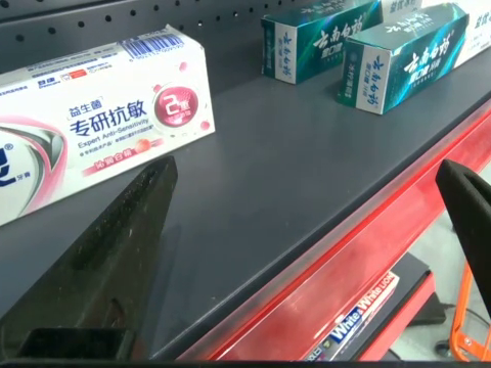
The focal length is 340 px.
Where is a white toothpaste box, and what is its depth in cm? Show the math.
Pixel: (68, 121)
Edge pixels: (53, 60), (89, 186)
Span in the image = √((89 − 53)² + (186 − 60)²) = 131 px
Real span ≈ 7.8 cm
Depth = focal length × real span ÷ span in the image = 340 × 7.8 ÷ 131 = 20.2 cm
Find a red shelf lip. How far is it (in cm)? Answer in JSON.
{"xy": [276, 326], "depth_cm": 17.9}
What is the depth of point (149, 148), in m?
0.235
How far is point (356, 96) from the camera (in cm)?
29.0
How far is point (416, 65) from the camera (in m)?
0.289
